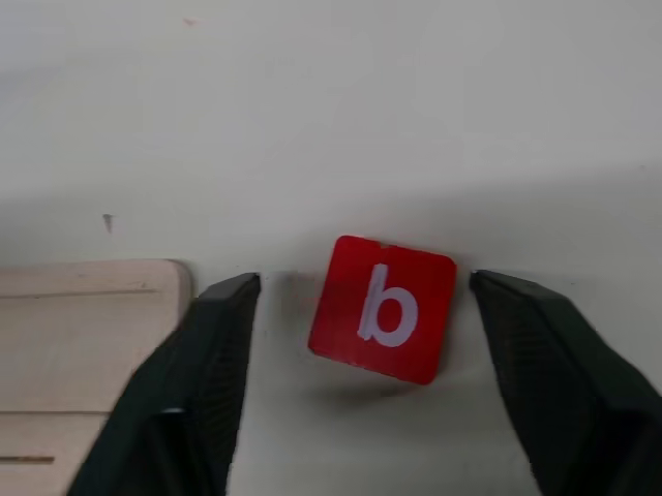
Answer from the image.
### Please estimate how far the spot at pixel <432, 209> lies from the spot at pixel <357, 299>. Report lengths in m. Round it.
About 0.04m.

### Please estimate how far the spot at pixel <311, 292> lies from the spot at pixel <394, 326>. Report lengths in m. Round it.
About 0.03m.

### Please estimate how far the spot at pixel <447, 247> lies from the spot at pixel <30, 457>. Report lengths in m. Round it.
About 0.16m.

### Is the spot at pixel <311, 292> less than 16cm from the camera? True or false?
True.

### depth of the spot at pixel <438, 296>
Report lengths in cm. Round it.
About 11cm.

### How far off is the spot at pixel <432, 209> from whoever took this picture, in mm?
About 125mm.

